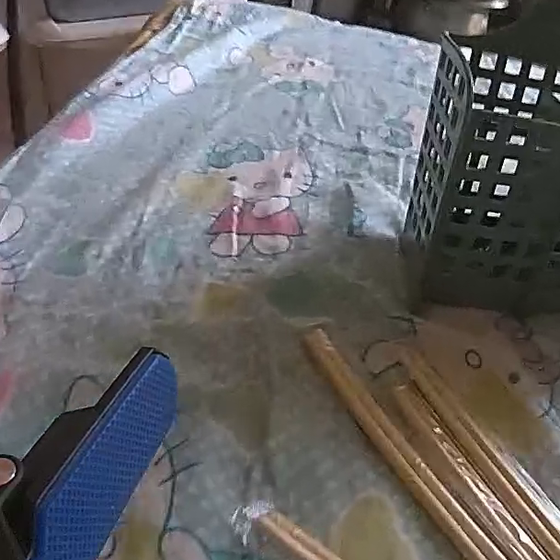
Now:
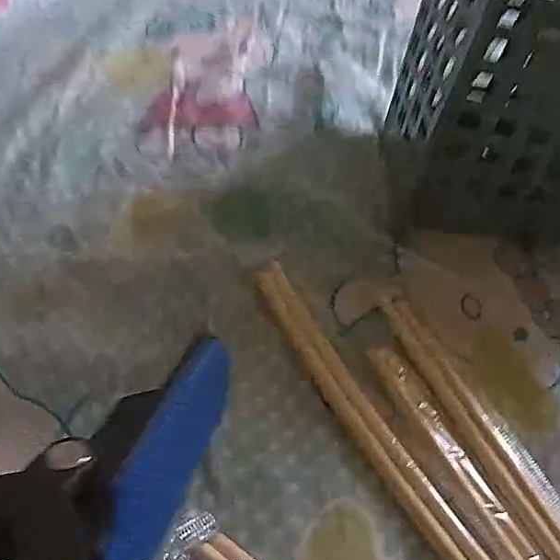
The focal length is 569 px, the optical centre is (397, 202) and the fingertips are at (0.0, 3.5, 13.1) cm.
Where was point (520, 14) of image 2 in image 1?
[497, 130]
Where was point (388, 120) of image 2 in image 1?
[405, 226]
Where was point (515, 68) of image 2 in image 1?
[493, 173]
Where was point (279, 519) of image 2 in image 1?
[321, 505]
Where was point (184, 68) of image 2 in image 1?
[241, 190]
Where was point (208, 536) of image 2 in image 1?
[267, 514]
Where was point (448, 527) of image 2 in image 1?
[455, 515]
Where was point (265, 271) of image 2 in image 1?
[311, 334]
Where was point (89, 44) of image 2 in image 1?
[162, 170]
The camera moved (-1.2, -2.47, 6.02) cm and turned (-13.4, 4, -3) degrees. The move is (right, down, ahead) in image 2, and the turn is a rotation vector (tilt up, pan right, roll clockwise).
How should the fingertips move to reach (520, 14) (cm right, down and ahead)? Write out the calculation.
In image 1: (497, 130)
Lens distortion: too large to triangulate
Depth ~ 15.9 cm
Right of the camera ~ 3.7 cm
Down from the camera ~ -5.6 cm
From the fingertips = (right, down, depth) - fingertips = (3.7, -5.6, 15.9) - (0.0, 3.5, 13.1) = (3.7, -9.1, 2.8) cm
Between the fingers? no
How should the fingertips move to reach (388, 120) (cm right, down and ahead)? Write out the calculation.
In image 1: (405, 226)
Lens distortion: small
Without the rotation = (405, 226) rotated by (13.4, -4, 3) degrees = (367, 91)
Parallax in y = 91 - 120 = -29 px
Pixels from centre = 91 - 202 = -111 px
Depth = (focal length * move down - pixels from centre * move ahead) / parallax = (569 * (-2.47) - (-111) * 6.02) / (-29) = (-1405.43 - (-668.22)) / (-29) = -737.21 / (-29) = 25.4 cm
Right of the camera = (x - centre x) * depth / focal length = (388 - 397) * 25.4 / 569 = -0.4 cm
Down from the camera = (y - centre y) * depth / focal length = (120 - 202) * 25.4 / 569 = -3.7 cm
From the fingertips = (right, down, depth) - fingertips = (-0.4, -3.7, 25.4) - (0.0, 3.5, 13.1) = (-0.4, -7.2, 12.3) cm
Between the fingers? no
